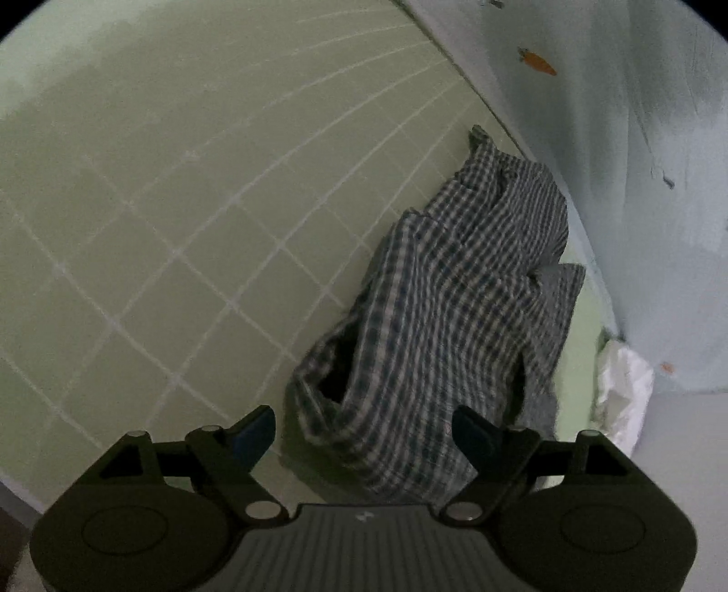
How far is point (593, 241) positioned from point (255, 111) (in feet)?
2.134

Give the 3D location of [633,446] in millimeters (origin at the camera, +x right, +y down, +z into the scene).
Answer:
(710, 356, 656)

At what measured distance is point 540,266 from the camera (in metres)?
0.364

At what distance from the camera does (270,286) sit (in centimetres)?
17.2

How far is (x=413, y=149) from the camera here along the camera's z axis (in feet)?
0.924

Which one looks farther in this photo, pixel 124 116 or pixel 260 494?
pixel 124 116

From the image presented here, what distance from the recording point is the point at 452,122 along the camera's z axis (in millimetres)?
347

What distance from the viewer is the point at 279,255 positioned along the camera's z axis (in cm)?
17.8

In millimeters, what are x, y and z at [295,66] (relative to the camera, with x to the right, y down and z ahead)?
(-57, -190, 206)

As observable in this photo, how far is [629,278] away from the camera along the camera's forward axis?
0.568m

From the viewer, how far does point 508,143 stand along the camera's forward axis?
45.5 cm

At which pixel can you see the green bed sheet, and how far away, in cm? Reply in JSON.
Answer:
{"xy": [182, 227], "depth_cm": 14.4}

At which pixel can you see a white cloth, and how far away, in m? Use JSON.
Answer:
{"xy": [623, 387], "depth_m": 0.569}

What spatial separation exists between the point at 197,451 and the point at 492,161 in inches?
13.92

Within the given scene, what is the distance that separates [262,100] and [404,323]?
0.562 ft

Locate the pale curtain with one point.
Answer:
(659, 181)

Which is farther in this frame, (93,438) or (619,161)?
(619,161)

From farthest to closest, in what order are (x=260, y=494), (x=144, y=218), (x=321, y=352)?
(x=321, y=352) → (x=144, y=218) → (x=260, y=494)

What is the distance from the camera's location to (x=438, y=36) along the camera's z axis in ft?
1.199

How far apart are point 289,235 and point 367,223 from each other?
2.47 inches
